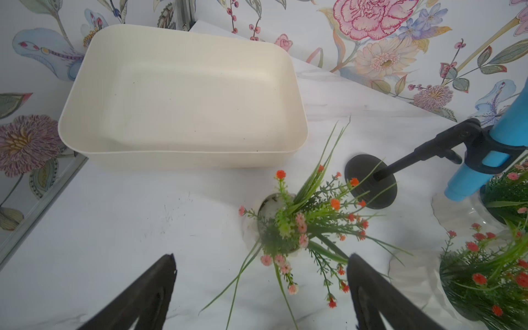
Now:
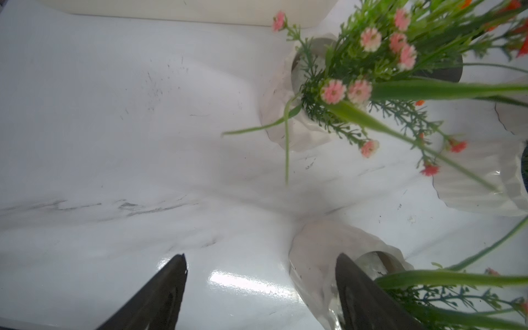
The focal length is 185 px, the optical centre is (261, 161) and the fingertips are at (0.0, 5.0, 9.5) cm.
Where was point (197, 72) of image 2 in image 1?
[199, 202]
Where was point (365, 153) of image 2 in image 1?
[291, 291]
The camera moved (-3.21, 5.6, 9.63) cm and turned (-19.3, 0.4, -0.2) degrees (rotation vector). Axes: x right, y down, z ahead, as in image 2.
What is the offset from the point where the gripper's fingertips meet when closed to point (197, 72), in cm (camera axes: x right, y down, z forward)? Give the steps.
Match in image 1: (199, 202)
Lens distortion: small, but non-square pixels can throw off triangulation
Depth by eye ≈ 21.7 cm
Right of the camera ≈ -7.5 cm
Down from the camera ≈ -9.7 cm
Offset = (right, down, depth) - fingertips = (-7.5, -9.7, 21.7) - (0.0, 5.0, 9.5) = (-7.5, -14.7, 12.2) cm
Between the fingers? no
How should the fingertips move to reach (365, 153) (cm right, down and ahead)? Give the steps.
Match in image 1: (291, 291)
Lens distortion: small
With the camera's turn undone = (291, 291) rotated by (19.3, -0.4, 0.2) degrees = (285, 213)
Parallax in x = 285 - 365 = -80 px
Pixels from centre = 285 - 261 = 24 px
Depth = (focal length * move right - pixels from centre * move ahead) / parallax = (185 * (-3.21) - 24 * 9.63) / (-80) = (-593.85 - 231.12) / (-80) = -824.97 / (-80) = 10.3 cm
Right of the camera = (x - centre x) * depth / focal length = (365 - 261) * 10.3 / 185 = 5.8 cm
Down from the camera = (y - centre y) * depth / focal length = (153 - 161) * 10.3 / 185 = -0.4 cm
Offset = (right, down, depth) - fingertips = (5.8, -0.4, 10.3) - (0.0, 5.0, 9.5) = (5.8, -5.4, 0.8) cm
Between the fingers? no
